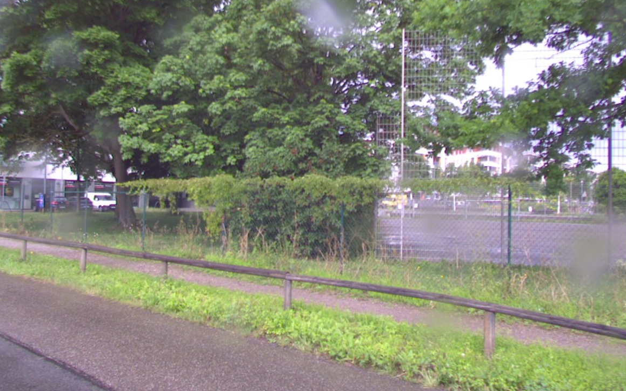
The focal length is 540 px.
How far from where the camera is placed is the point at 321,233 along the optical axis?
15.7m

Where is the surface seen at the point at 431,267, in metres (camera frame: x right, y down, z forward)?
(2.93, 1.72, 13.58)

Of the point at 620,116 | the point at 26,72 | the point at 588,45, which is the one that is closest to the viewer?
the point at 620,116

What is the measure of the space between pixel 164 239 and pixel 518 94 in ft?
44.4

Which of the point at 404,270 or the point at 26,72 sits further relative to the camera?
the point at 26,72

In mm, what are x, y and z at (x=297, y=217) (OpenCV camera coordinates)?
(-400, 535, 13374)

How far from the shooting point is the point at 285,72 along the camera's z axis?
14973 millimetres

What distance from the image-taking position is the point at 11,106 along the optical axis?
730 inches

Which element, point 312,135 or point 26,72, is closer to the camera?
point 312,135

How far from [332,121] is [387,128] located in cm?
218

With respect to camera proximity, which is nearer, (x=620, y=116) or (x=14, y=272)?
(x=14, y=272)

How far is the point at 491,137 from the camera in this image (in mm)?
9619

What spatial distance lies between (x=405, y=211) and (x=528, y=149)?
156 inches

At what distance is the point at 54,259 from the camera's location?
11785mm

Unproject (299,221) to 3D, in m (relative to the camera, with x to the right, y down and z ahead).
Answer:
(-0.34, 0.61, 13.32)

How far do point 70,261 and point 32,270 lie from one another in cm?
177

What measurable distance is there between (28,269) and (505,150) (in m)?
9.65

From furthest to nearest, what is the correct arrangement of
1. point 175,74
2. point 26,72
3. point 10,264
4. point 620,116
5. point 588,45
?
1. point 26,72
2. point 175,74
3. point 588,45
4. point 620,116
5. point 10,264

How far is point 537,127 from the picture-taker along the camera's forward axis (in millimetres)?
9684

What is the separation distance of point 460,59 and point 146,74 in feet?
32.0

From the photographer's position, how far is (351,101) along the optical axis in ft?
53.2

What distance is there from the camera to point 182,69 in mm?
15435

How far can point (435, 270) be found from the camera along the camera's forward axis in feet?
41.3
